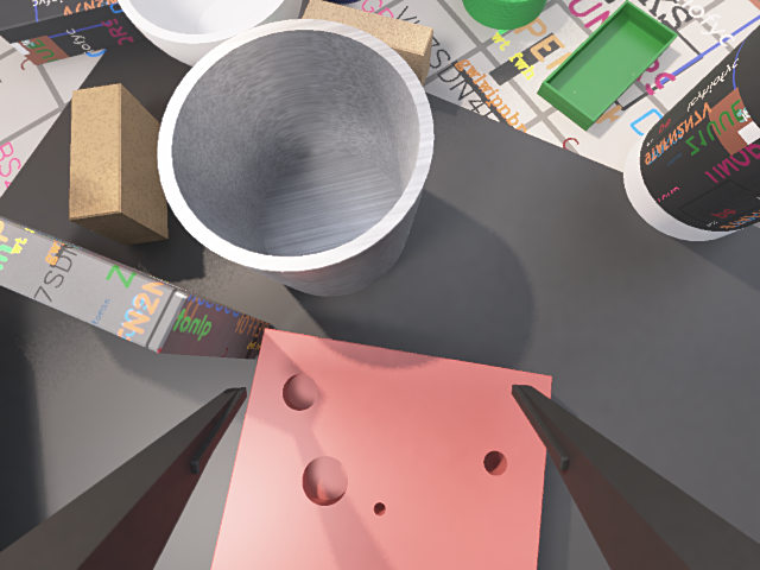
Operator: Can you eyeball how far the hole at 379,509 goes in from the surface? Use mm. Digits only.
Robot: 6
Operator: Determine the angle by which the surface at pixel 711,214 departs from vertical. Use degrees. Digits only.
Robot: 0
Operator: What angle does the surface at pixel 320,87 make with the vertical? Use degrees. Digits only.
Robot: 4
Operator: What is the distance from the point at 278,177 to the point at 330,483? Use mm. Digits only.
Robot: 159
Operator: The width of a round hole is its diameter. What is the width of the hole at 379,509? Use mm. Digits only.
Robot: 5
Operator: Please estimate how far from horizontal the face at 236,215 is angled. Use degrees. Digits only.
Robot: 86
